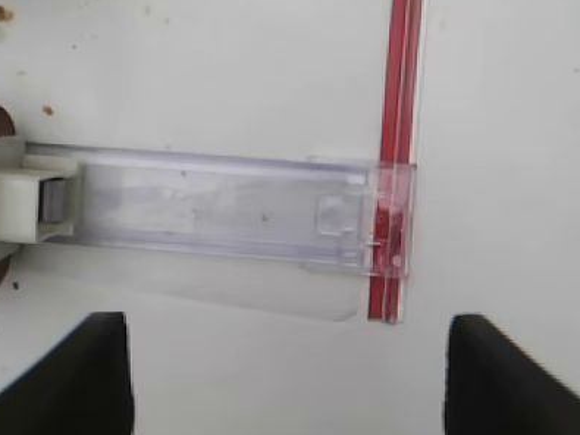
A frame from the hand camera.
farther from camera (the point at (x=113, y=241) vs the point at (x=11, y=240))	The point at (x=113, y=241)
true distance the point at (x=222, y=400) to the point at (x=11, y=240)	9.4 centimeters
the point at (x=222, y=400) distance from viewpoint	25.6 centimeters
depth at the point at (x=149, y=240)	24.9 centimeters
viewer distance to the point at (x=558, y=338)	24.6 centimeters
